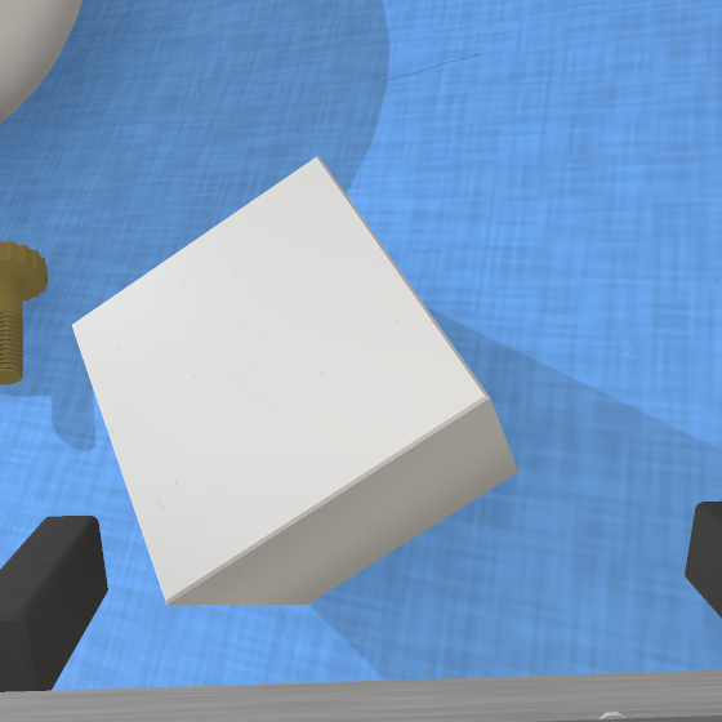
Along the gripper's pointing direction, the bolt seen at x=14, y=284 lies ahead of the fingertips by 9.7cm.
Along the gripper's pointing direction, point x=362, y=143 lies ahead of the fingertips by 10.0cm.
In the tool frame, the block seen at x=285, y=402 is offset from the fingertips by 1.9cm left, 3.0cm up and 0.5cm back.
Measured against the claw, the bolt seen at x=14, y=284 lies left.
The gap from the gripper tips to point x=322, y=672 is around 4.6cm.
